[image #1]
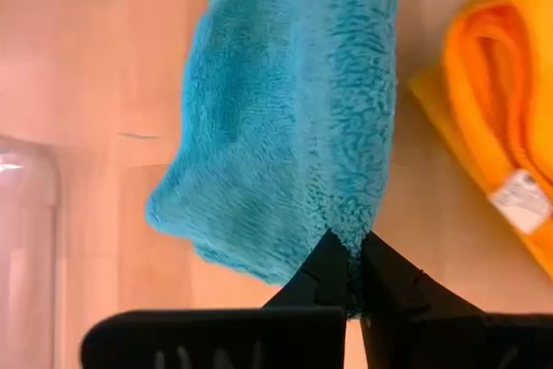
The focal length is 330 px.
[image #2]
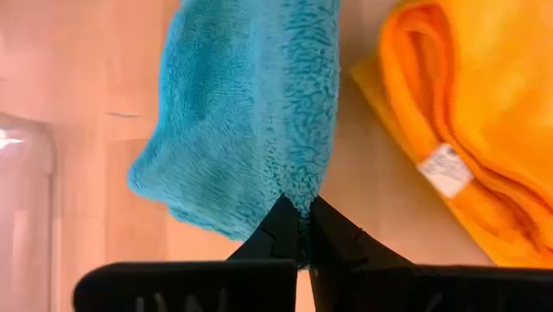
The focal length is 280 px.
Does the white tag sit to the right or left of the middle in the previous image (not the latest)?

Right.

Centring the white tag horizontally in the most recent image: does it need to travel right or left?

Left.

